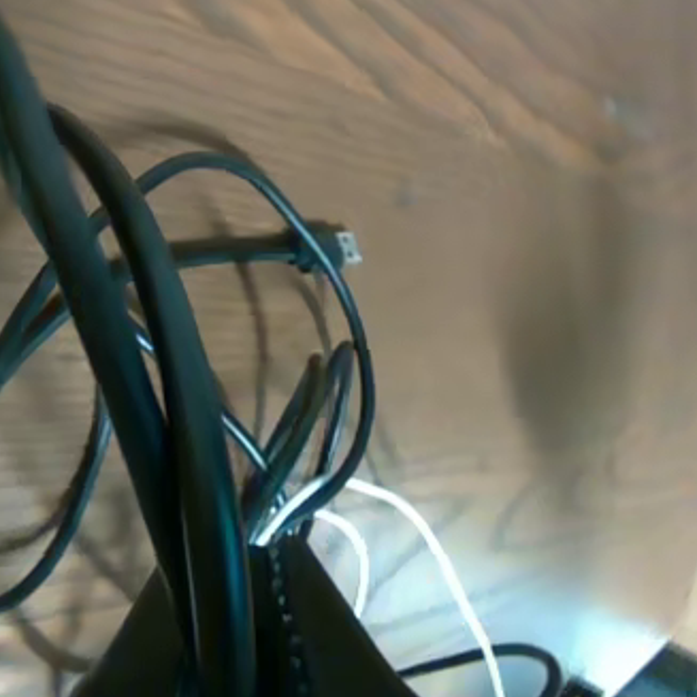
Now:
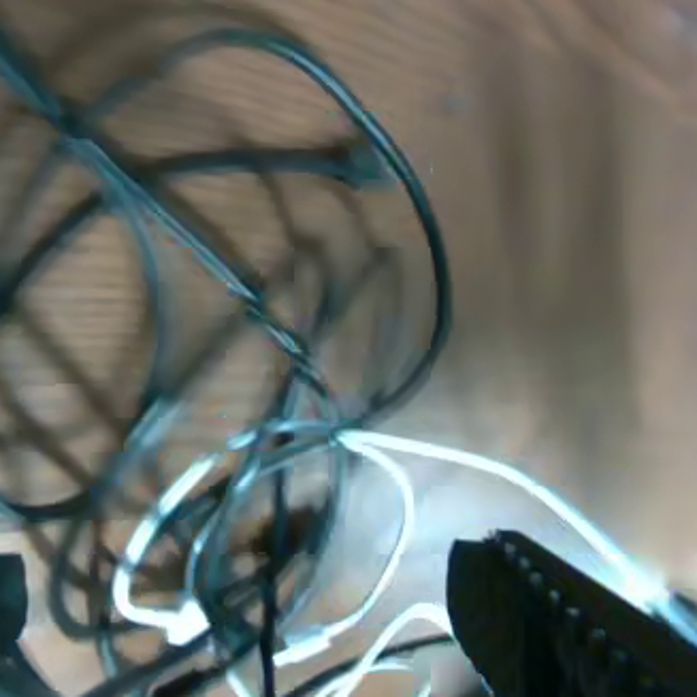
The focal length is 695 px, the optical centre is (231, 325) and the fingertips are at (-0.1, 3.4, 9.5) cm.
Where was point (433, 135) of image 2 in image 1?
[389, 225]
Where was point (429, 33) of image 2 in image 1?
[382, 137]
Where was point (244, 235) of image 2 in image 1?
[217, 326]
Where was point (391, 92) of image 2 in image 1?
[347, 190]
